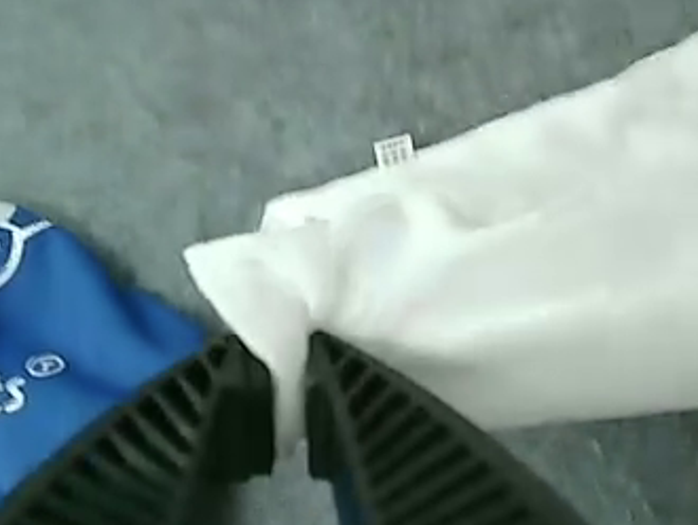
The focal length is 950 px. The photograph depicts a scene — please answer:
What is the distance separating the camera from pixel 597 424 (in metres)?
0.315

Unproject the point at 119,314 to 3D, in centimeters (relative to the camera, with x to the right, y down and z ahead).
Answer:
(-8.2, 1.8, 34.1)

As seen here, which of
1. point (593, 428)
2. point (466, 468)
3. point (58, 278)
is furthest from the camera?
point (58, 278)

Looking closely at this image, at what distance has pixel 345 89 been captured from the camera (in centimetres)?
37.9

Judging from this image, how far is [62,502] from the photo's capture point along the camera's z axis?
98mm

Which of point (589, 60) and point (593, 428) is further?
point (589, 60)

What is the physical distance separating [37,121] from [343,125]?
0.137 metres

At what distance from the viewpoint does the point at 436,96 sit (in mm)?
368

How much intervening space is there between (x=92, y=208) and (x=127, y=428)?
0.288 m

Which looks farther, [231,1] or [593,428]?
[231,1]

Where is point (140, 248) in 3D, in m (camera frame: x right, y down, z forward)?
(-0.082, -0.005, 0.373)

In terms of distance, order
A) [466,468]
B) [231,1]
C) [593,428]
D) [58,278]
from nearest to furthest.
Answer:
[466,468] → [593,428] → [58,278] → [231,1]

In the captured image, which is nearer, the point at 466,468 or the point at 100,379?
the point at 466,468

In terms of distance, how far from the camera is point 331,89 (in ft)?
1.247

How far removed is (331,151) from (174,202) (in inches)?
2.58

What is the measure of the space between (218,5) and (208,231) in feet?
0.351

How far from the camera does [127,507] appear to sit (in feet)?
0.322

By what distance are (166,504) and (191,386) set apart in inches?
0.91

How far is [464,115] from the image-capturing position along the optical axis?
363 millimetres

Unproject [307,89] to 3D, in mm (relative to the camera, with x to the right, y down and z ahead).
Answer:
(-17, -70, 383)

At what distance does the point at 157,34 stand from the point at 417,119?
0.413 ft

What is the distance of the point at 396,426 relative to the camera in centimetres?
11.2

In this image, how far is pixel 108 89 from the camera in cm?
40.5
